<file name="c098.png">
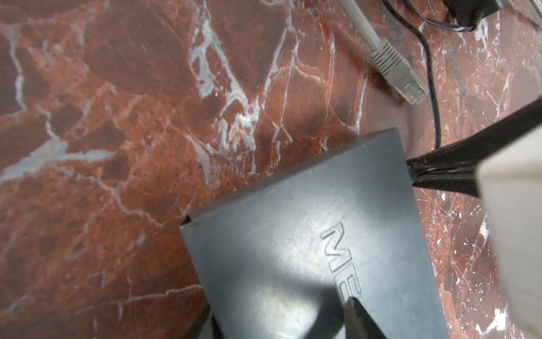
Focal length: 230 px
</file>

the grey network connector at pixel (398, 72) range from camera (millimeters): 131
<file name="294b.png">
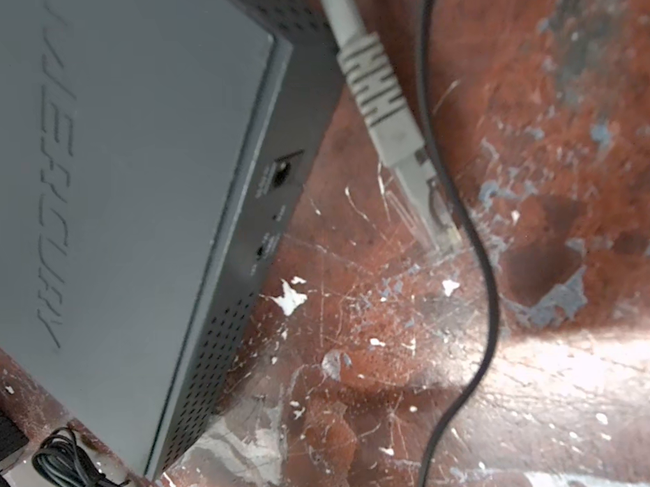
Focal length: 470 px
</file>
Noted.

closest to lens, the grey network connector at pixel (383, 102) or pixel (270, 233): grey network connector at pixel (383, 102)
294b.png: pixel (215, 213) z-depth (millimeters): 110
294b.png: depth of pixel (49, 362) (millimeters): 182
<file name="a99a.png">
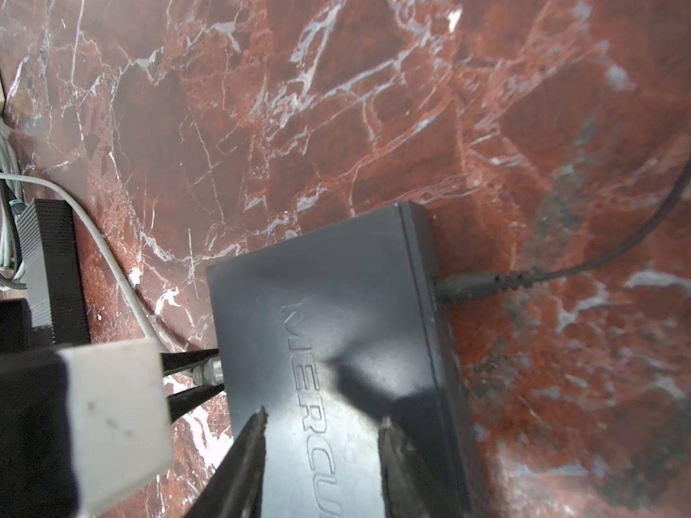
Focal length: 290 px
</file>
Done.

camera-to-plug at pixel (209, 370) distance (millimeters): 154
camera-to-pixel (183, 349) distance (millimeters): 191
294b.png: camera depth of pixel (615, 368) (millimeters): 96
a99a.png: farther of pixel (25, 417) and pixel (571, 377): pixel (571, 377)
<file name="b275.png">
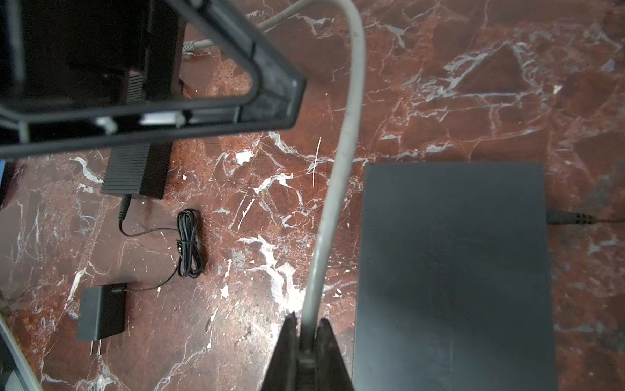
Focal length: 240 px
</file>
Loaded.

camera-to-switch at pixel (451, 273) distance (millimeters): 147
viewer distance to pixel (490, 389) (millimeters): 133
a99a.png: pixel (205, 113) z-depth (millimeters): 171
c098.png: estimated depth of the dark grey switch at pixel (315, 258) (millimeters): 87
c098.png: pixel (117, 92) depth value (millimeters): 89
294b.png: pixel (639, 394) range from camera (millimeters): 94
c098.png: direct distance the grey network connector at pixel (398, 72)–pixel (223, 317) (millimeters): 142
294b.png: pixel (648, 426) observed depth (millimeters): 96
